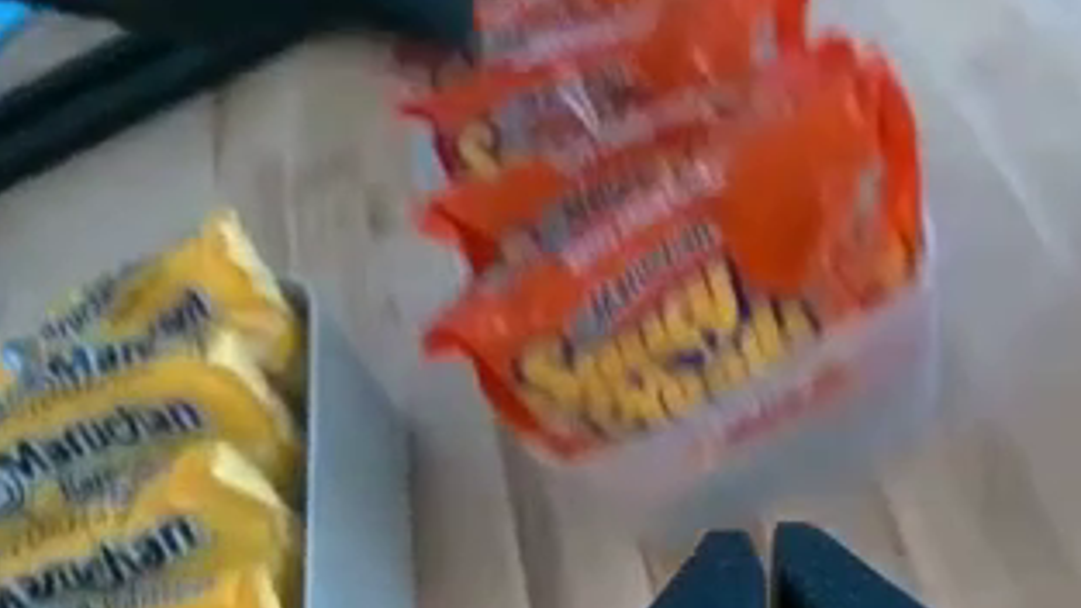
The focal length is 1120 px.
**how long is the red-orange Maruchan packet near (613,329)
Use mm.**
Approximately 136 millimetres.

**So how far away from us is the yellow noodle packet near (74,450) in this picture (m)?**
Approximately 0.37 metres.

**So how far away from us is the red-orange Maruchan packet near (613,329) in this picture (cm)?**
Approximately 30 centimetres.

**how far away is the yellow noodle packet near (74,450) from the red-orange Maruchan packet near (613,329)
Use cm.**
Approximately 20 centimetres.

